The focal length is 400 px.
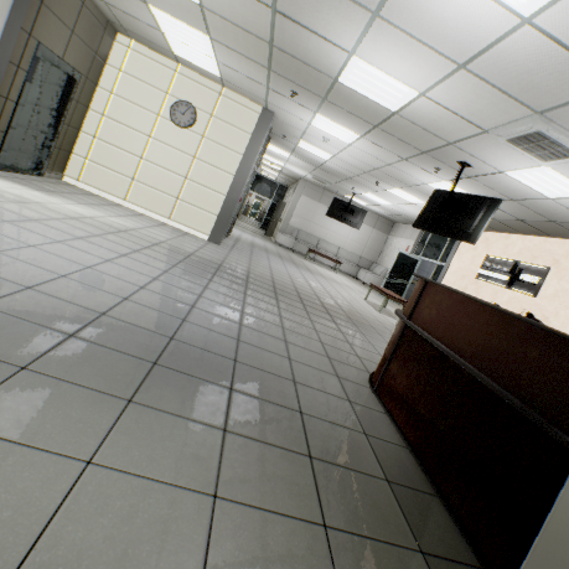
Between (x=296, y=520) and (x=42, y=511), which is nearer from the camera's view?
(x=42, y=511)

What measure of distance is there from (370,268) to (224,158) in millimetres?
11547

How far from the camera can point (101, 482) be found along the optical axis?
1.55 m

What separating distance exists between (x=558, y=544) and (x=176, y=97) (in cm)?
967

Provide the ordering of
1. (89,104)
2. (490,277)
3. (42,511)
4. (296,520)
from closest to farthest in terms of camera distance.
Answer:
(42,511) < (296,520) < (89,104) < (490,277)

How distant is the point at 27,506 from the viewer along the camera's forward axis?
136cm

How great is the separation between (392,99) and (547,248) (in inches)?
227

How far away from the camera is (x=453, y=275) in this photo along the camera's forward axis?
11.9 meters

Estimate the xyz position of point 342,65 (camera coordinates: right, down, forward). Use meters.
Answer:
(0.78, -2.87, 5.06)

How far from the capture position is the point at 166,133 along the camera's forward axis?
9.01 m

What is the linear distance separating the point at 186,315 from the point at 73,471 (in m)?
2.22

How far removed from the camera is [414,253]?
15541 millimetres

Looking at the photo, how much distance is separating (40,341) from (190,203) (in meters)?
7.35

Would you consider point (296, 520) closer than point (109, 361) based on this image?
Yes

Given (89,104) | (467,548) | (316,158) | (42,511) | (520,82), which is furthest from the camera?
(316,158)

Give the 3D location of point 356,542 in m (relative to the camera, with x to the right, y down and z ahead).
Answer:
(0.32, 1.12, 1.72)

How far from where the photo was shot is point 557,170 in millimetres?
4987

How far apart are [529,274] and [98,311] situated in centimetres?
898

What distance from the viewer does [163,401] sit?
2223mm

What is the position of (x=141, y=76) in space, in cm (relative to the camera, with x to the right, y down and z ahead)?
(-298, -446, 878)

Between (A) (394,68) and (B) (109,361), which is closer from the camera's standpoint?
(B) (109,361)

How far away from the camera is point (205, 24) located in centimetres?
592

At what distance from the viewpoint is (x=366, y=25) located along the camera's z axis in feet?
12.9
